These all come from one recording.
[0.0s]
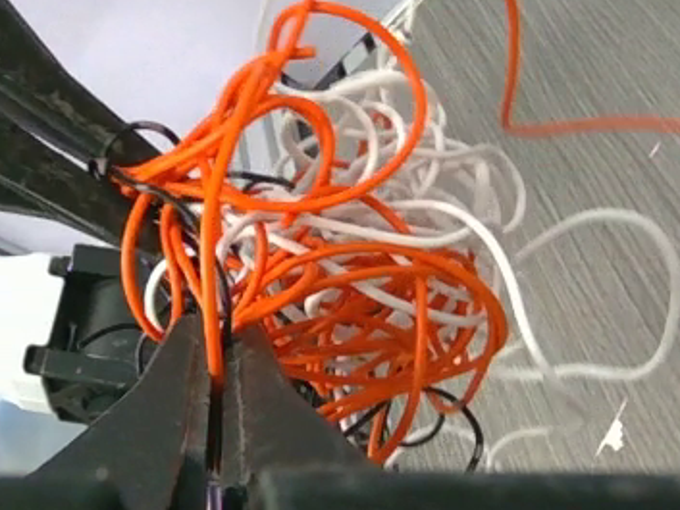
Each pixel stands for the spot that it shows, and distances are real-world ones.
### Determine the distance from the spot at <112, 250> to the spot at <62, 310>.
3.6 cm

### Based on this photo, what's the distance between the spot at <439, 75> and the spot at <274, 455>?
43.6 cm

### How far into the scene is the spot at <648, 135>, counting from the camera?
37.1 cm

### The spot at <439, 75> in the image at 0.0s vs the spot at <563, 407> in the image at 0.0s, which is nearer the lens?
The spot at <563, 407> in the image at 0.0s

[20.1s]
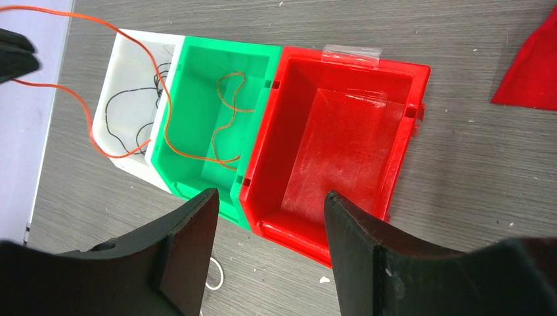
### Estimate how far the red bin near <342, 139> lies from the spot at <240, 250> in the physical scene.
17.7 cm

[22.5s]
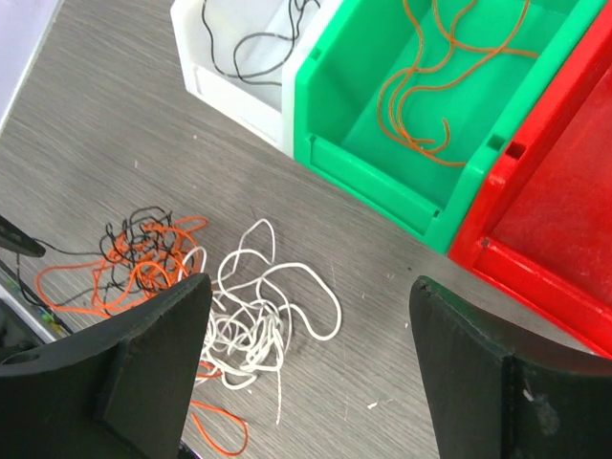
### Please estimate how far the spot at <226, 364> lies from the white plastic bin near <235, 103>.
19.7 cm

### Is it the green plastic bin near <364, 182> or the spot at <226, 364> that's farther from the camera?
The spot at <226, 364>

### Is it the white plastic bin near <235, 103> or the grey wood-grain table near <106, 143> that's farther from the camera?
The grey wood-grain table

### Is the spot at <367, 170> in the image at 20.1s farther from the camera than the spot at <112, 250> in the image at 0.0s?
No

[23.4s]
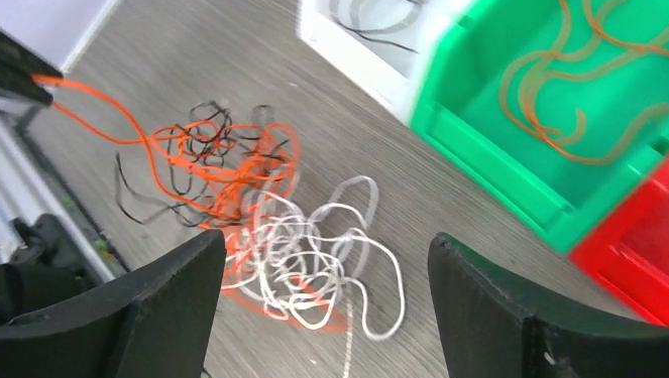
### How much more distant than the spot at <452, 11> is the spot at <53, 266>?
17.1 cm

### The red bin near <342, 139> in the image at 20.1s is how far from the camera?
29.5 cm

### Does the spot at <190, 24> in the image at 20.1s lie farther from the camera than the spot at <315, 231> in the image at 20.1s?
Yes

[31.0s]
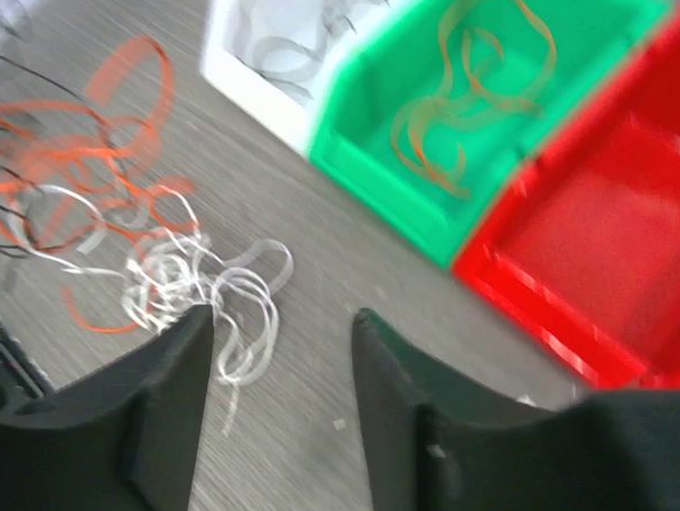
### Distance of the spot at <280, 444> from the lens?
29.6 cm

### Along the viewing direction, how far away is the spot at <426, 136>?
35.8 cm

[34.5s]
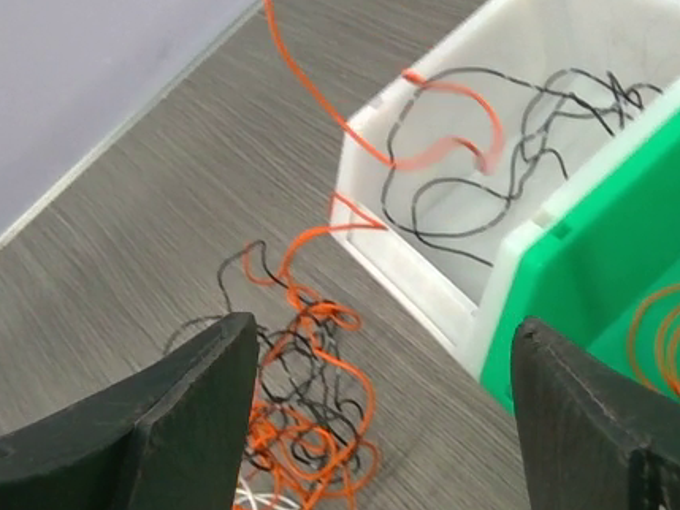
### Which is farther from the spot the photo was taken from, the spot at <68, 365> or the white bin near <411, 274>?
The spot at <68, 365>

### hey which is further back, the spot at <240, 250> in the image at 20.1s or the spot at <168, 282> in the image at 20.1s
The spot at <240, 250> in the image at 20.1s

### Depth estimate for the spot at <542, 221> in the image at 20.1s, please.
22.1 cm

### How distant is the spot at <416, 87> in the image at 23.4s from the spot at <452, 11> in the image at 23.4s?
4.6 cm

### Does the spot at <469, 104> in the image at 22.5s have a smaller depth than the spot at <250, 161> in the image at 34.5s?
Yes

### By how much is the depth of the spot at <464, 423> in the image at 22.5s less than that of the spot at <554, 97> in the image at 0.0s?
32.6 cm

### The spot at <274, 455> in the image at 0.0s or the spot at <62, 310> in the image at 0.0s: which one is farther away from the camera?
The spot at <62, 310> in the image at 0.0s

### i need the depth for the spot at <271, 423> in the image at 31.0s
30.1 cm

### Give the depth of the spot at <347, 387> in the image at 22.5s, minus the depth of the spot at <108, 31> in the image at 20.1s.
-21.7 cm

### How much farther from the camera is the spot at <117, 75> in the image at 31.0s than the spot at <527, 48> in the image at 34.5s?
9.0 cm

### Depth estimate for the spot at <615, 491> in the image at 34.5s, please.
7.8 cm

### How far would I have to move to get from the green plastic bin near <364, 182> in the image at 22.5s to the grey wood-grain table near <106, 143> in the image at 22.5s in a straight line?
28.7 cm

